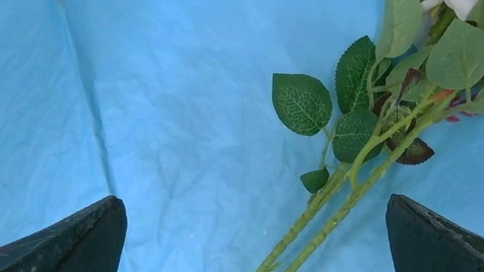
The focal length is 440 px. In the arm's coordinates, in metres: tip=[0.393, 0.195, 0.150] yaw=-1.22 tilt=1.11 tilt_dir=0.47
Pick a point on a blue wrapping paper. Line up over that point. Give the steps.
Blue wrapping paper: pixel (71, 29)
Where the gripper would land: (302, 222)
Offset right in the picture ≈ -0.176 m
Offset up in the picture ≈ 0.145 m
Picture right, in the arm's axes = (cos(yaw), sin(yaw)) = (cos(-1.22), sin(-1.22)) = (0.344, -0.939)
Picture up, in the arm's axes = (-sin(yaw), cos(yaw)) = (0.939, 0.344)
Move = offset right * picture right + offset up * picture up = -0.176 * (0.344, -0.939) + 0.145 * (0.939, 0.344) = (0.076, 0.215) m
Target = tip + move = (0.393, 0.195) + (0.076, 0.215) = (0.469, 0.410) m
Length of the move = sqrt(0.076^2 + 0.215^2) = 0.228 m
Lined up before the move (within 0.02 m)? 0.228 >= 0.02, so no
